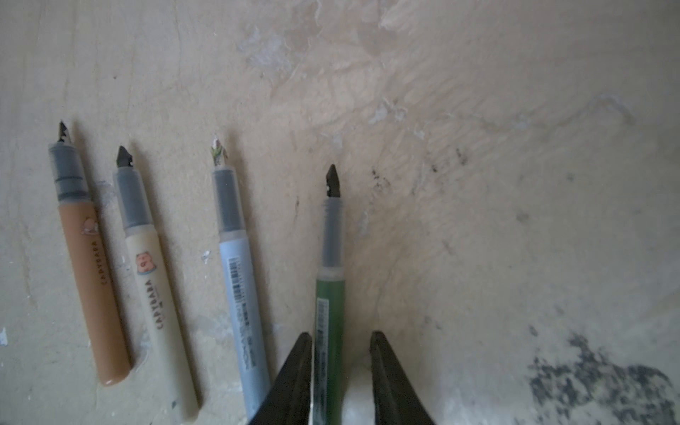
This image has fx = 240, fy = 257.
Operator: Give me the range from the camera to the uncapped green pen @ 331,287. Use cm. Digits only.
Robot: 9.4
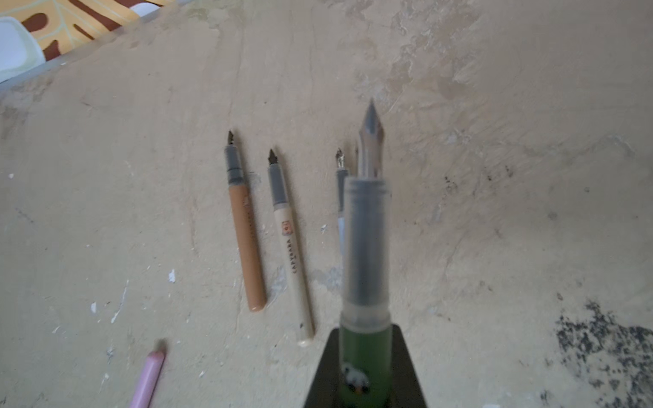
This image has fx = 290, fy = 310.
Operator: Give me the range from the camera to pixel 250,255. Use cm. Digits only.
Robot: 20.1
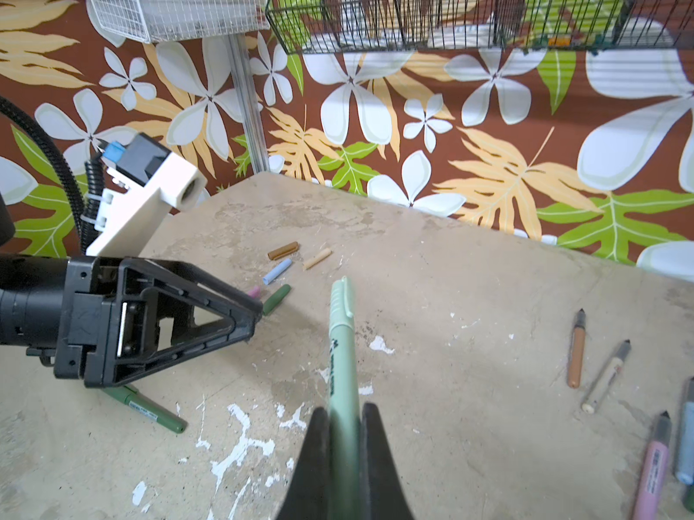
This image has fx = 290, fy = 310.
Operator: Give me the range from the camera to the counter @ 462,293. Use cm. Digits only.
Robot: 43.2
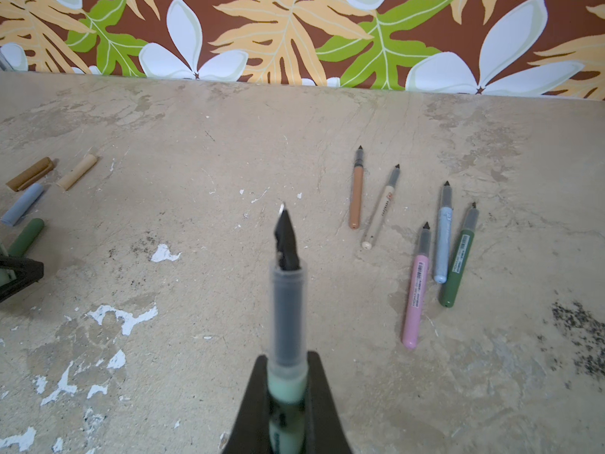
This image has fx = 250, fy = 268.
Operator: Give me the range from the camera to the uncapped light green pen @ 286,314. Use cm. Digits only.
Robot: 6.7
